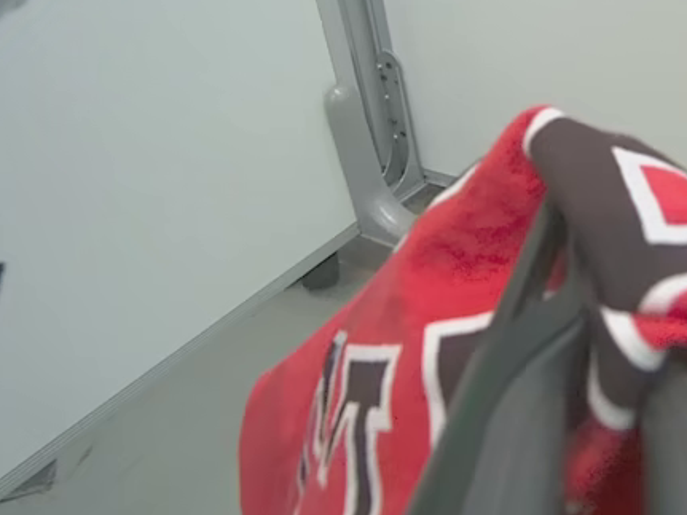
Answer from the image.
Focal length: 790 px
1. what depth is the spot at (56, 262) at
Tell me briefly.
The distance between the lens and the spot at (56, 262) is 71.2 cm.
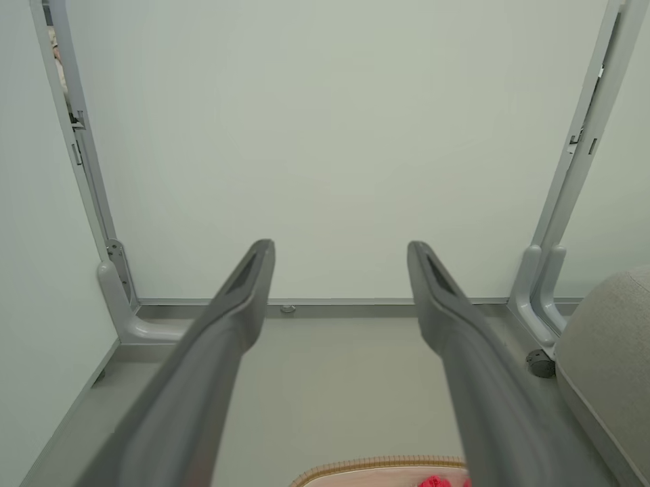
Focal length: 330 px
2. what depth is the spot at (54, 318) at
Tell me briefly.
The distance between the lens and the spot at (54, 318) is 48.9 cm.
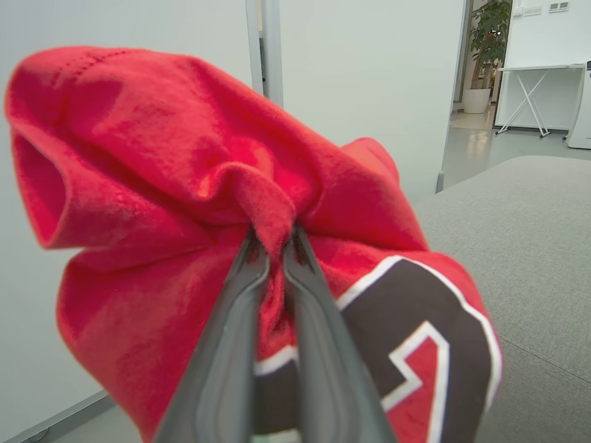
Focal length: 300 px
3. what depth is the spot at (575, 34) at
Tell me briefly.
The distance between the lens and the spot at (575, 34) is 250.6 cm.
